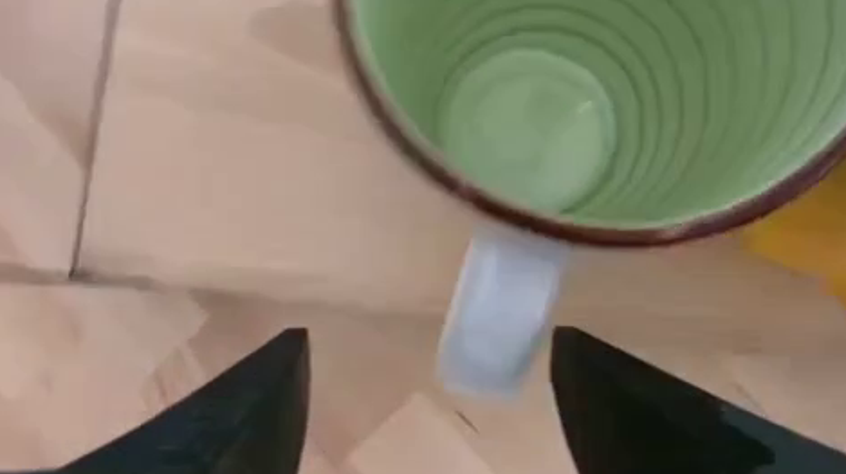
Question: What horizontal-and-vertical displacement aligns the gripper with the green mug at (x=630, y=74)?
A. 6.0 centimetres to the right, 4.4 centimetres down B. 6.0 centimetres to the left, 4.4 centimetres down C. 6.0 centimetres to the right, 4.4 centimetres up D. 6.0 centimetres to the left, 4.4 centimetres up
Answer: C. 6.0 centimetres to the right, 4.4 centimetres up

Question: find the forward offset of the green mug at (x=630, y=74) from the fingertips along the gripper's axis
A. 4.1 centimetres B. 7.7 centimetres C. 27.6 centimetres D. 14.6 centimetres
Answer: B. 7.7 centimetres

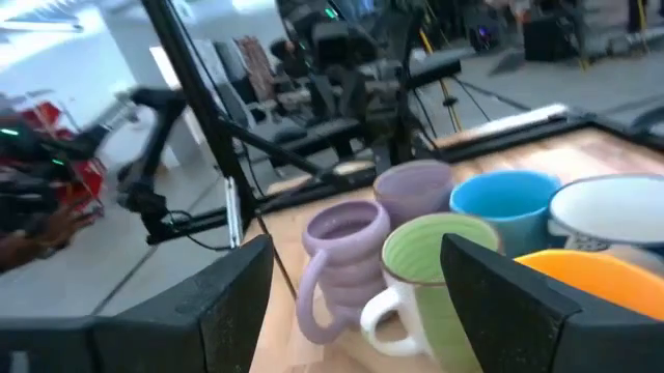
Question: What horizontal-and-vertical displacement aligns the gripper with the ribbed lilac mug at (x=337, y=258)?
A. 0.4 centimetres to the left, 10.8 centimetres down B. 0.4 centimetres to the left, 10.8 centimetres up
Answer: A. 0.4 centimetres to the left, 10.8 centimetres down

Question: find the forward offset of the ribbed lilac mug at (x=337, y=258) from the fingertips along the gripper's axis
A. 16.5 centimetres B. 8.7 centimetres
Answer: A. 16.5 centimetres

